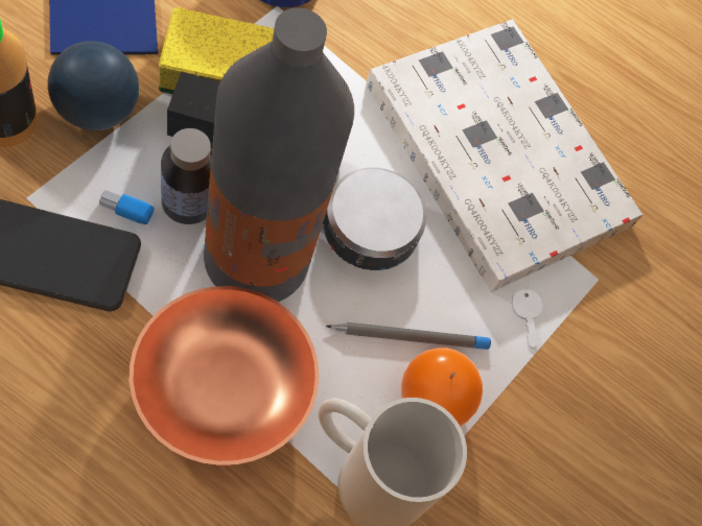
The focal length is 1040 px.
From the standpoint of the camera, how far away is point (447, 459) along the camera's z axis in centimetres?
74.8

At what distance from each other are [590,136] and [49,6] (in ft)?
1.67

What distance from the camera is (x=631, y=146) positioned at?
981 millimetres

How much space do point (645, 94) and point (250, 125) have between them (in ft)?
1.71

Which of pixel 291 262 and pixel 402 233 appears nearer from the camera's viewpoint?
pixel 291 262

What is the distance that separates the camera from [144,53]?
3.063ft

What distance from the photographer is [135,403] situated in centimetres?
76.9

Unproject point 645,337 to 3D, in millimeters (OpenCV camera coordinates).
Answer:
(257, 65, 899)

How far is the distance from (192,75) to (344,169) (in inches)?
6.01

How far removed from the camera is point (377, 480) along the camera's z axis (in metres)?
0.69

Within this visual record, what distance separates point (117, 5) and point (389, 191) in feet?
1.00

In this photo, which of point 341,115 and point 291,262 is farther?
point 291,262

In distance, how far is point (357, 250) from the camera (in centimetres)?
85.2

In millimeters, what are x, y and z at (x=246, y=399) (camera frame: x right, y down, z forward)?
(-82, 106, 814)

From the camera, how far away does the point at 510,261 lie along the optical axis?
2.884 ft

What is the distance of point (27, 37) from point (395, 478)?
19.62 inches

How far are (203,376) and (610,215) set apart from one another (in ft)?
1.26

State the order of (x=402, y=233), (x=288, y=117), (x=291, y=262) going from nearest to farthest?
(x=288, y=117)
(x=291, y=262)
(x=402, y=233)

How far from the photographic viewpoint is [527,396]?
858mm

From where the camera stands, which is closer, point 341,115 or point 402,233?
point 341,115

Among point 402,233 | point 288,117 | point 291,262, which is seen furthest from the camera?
point 402,233

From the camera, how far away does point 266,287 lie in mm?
820

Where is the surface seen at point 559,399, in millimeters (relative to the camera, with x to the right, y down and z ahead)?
(174, 114, 861)
